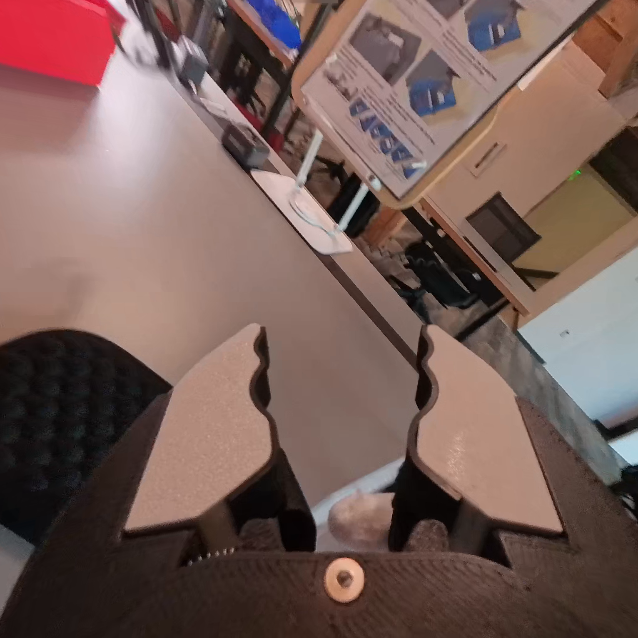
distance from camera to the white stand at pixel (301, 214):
0.723 meters
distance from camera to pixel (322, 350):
0.475 meters
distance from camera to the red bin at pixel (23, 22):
0.447 meters
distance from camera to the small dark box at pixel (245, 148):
0.692 meters
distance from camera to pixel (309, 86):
0.661 meters
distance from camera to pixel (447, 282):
1.999 meters
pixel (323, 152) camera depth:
3.785 meters
